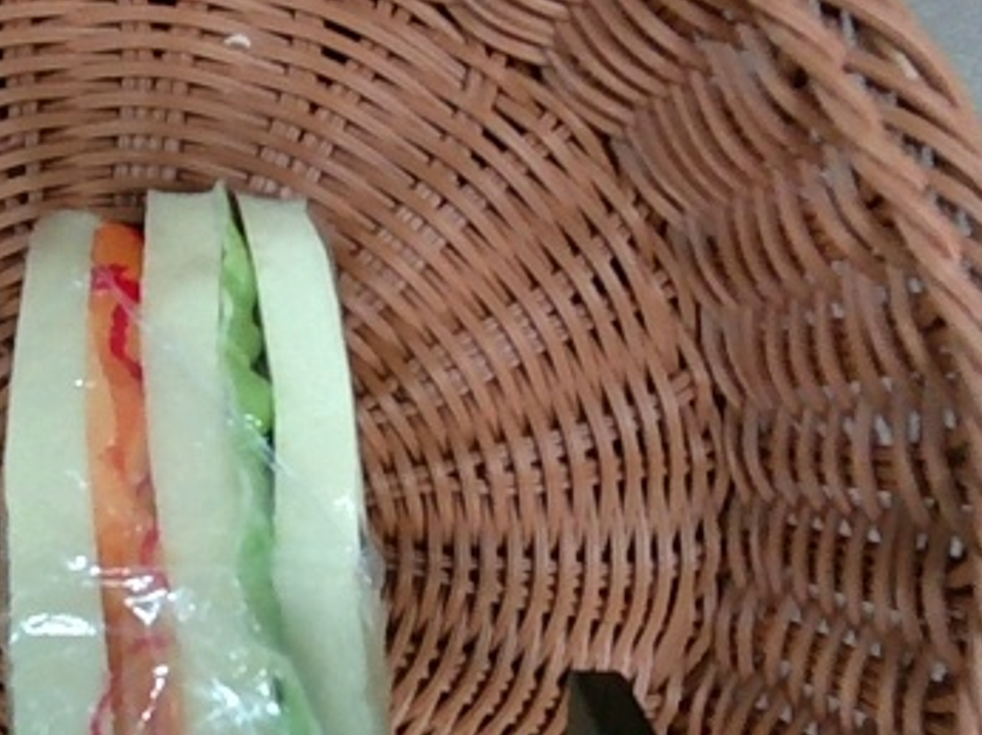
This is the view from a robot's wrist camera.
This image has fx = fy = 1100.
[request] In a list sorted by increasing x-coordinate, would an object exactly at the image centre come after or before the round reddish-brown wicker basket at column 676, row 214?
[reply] before
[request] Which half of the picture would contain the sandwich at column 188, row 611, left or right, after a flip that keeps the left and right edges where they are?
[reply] left
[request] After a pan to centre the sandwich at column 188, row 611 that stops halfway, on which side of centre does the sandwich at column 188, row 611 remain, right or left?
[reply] left
